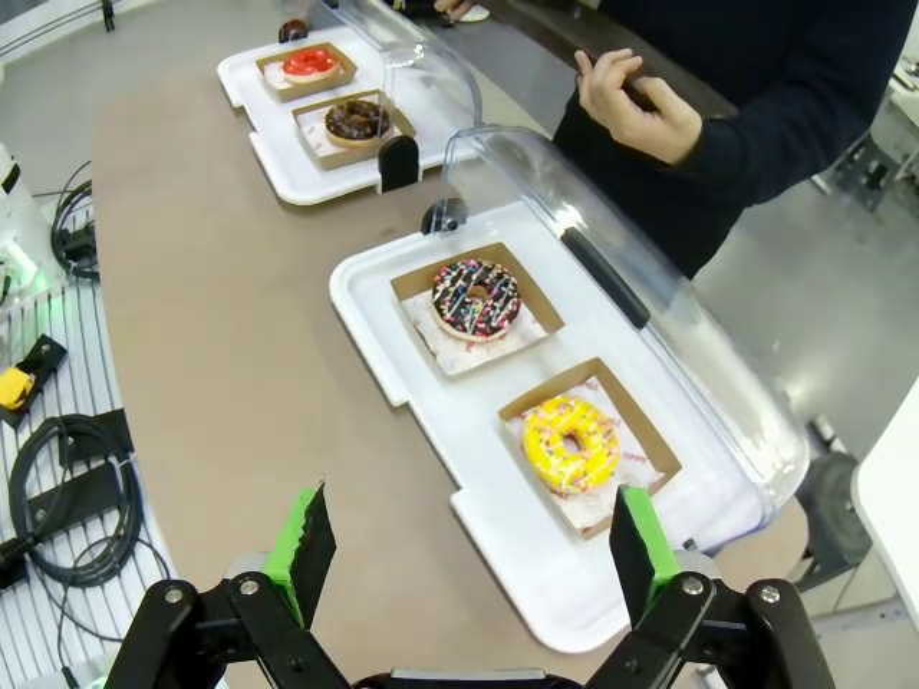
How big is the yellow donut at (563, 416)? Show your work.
Real size ≈ 8.9 cm
Edge pixels: (549, 399), (592, 485)
Size in pixels = √((592 − 549)² + (485 − 399)²) = 96 px
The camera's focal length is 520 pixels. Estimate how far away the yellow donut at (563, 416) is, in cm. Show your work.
Depth = focal length × real size / size in pixels = 520 × 8.9 / 96 = 48.2 cm
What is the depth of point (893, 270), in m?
2.208
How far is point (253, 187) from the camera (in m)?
0.629
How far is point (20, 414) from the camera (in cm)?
55.5
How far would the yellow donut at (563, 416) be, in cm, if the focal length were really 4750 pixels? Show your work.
Depth = focal length × real size / size in pixels = 4750 × 8.9 / 96 = 440.4 cm
